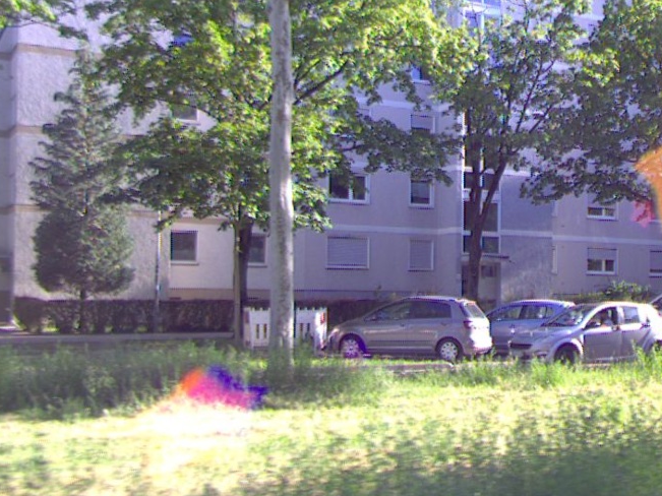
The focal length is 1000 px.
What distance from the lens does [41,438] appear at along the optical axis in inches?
349

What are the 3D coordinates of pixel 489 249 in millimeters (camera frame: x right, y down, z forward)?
(7176, 88, 44667)

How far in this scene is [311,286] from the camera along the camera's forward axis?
43804 millimetres

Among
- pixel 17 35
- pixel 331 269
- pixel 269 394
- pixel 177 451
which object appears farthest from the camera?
pixel 331 269

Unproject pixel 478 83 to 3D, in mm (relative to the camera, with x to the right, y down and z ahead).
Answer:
(4859, -5165, 32497)

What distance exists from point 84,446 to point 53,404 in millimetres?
3010

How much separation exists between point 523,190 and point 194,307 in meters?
18.1

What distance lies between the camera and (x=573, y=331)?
69.9 feet

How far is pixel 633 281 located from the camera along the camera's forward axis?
4829 centimetres

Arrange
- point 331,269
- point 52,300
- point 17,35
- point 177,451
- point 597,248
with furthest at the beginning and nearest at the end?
point 597,248, point 331,269, point 17,35, point 52,300, point 177,451

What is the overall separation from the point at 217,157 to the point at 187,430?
13.7m

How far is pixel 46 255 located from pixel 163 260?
238 inches

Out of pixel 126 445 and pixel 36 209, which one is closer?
pixel 126 445

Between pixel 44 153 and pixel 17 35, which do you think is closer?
pixel 44 153

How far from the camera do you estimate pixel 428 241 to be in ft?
151

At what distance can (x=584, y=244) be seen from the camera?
163 ft

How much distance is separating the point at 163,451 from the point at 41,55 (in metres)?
32.2

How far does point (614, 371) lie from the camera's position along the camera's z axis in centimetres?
1449

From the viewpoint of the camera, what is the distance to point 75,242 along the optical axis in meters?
34.4

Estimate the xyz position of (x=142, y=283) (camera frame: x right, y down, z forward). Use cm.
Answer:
(-684, 131, 3922)

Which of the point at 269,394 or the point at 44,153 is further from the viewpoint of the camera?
the point at 44,153

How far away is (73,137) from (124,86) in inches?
156

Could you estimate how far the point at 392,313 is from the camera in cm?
2484
